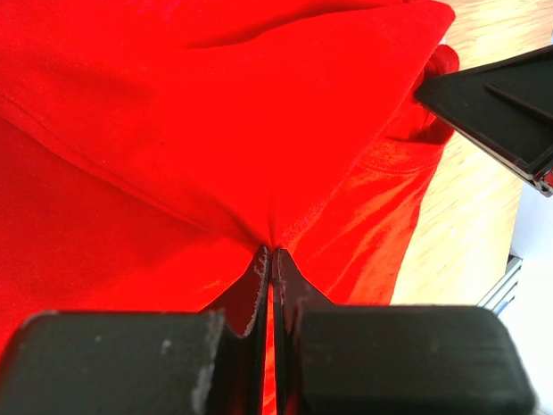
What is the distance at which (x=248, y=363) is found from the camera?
0.166 feet

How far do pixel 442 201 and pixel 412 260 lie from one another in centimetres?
5.7

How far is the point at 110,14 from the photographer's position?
10.9cm

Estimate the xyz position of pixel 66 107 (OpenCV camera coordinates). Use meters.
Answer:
(-0.066, -0.031, 0.110)

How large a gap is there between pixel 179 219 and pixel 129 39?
67mm

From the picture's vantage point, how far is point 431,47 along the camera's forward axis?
16.9 centimetres

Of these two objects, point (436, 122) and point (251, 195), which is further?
point (436, 122)

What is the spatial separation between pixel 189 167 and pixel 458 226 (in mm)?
290

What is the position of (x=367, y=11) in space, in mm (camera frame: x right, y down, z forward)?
(41, -89, 158)

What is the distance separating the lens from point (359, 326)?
0.03 metres

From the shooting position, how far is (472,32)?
9.83 inches

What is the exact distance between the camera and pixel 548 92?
153 millimetres

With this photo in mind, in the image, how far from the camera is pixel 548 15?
317 millimetres

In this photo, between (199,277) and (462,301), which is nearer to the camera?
(199,277)

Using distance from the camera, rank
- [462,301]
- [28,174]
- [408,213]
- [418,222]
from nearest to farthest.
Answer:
[28,174] → [408,213] → [418,222] → [462,301]

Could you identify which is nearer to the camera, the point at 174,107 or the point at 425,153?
the point at 174,107

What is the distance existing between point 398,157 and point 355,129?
65mm

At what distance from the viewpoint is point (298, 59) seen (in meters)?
0.15

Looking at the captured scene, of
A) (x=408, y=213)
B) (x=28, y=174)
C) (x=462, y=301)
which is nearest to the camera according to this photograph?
(x=28, y=174)

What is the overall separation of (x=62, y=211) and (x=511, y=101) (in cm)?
19.5

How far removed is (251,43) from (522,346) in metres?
0.65

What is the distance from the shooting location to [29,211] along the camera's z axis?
0.381 ft

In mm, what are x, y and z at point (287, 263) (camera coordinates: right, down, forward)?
(4, 20, 123)
